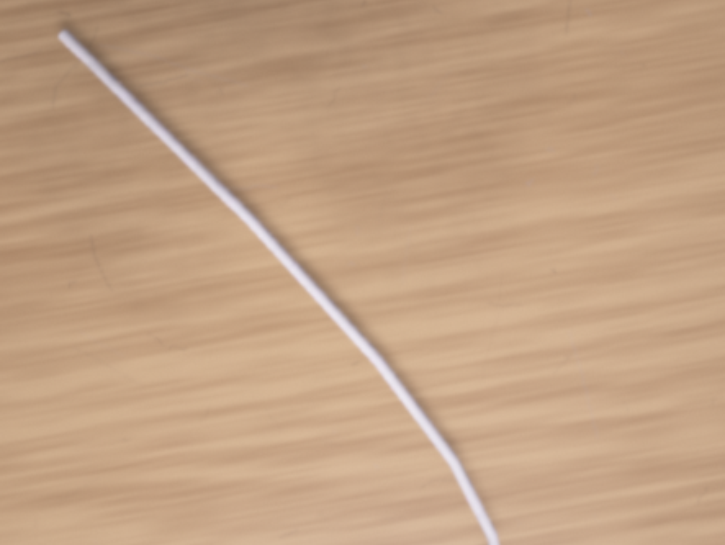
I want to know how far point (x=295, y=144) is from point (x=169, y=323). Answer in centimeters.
6.7 cm
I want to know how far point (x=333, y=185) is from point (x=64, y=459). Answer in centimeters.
11.8 cm
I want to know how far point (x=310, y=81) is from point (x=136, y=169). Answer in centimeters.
6.0 cm
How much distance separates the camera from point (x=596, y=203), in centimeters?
21.6 cm
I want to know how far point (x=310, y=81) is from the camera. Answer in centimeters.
21.1 cm
